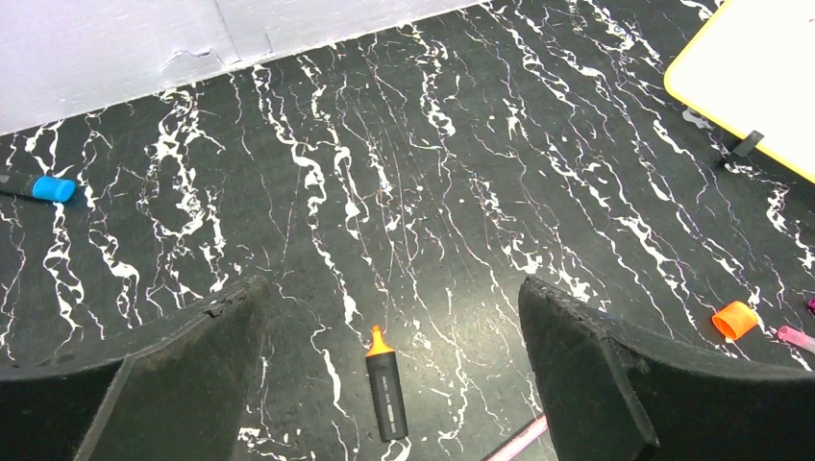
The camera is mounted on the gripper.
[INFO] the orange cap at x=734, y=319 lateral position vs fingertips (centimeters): right 32.2
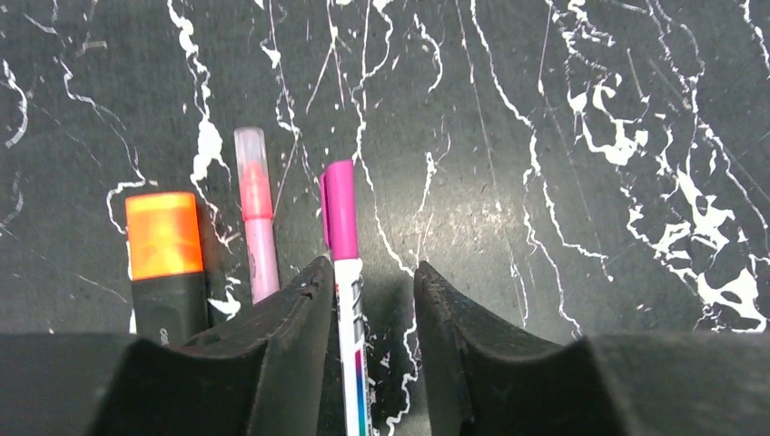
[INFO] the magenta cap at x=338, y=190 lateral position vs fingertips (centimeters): left 1.4
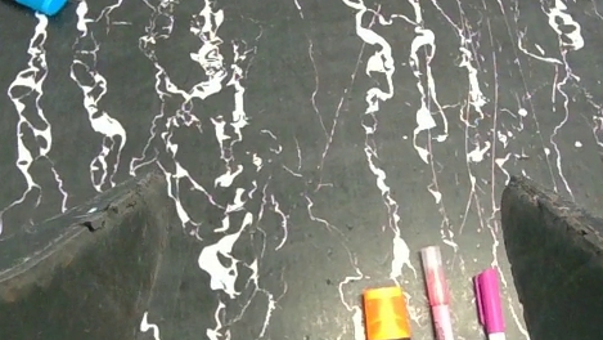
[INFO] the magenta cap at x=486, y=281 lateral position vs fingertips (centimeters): right 10.0
